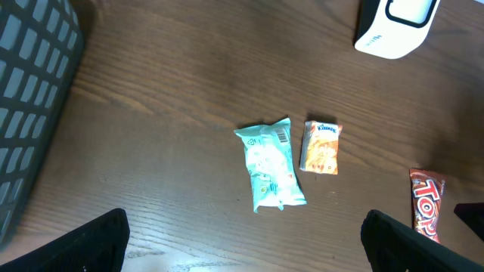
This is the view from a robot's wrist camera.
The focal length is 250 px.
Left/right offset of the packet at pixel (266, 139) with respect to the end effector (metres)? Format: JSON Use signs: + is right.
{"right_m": 0.031}
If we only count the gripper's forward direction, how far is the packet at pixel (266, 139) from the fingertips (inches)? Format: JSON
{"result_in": 9.0}
